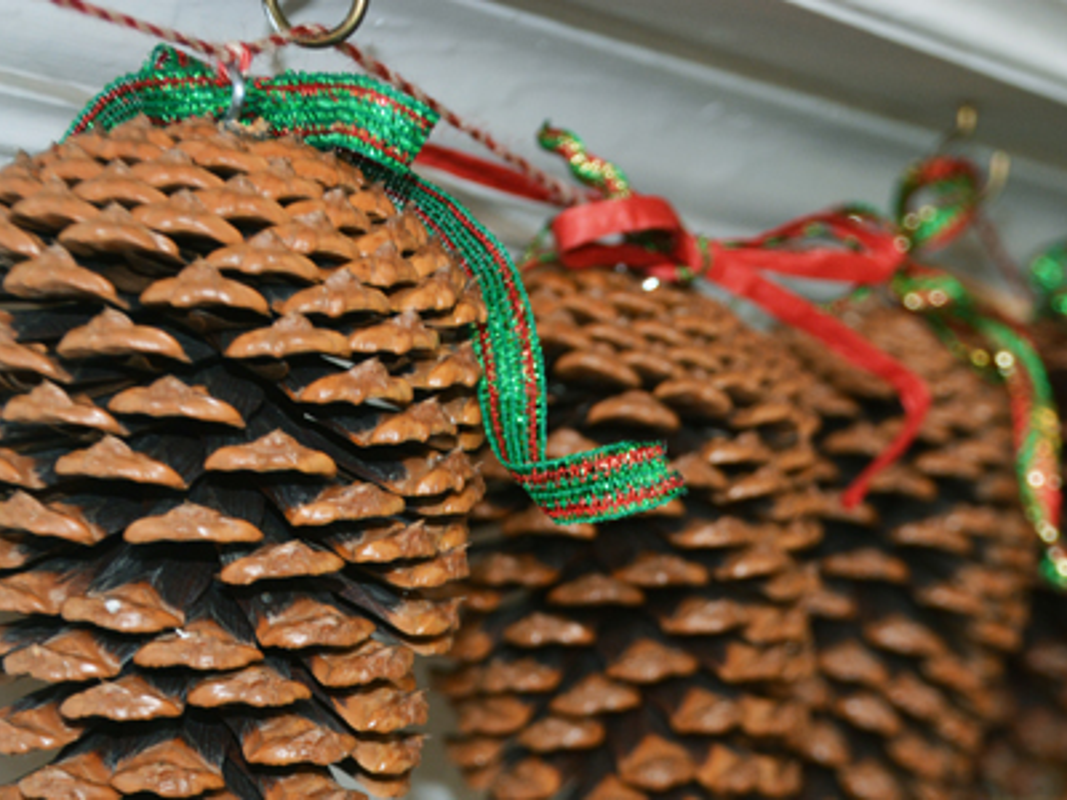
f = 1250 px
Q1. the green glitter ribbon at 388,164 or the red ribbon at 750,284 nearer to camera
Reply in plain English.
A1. The green glitter ribbon is in front.

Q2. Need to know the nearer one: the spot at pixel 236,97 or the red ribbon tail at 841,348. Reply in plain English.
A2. The spot at pixel 236,97, by the look of it.

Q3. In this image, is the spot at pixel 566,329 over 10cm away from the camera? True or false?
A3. True.

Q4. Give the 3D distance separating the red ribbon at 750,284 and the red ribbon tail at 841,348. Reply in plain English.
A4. It's about 2.1cm.

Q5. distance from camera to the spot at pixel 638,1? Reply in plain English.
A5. Roughly 21.5cm.

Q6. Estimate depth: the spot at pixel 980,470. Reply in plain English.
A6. It's 24.3cm away.

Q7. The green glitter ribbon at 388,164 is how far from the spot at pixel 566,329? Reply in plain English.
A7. 3.8cm or so.

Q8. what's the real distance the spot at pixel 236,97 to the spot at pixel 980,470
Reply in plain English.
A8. My estimate is 14.8cm.

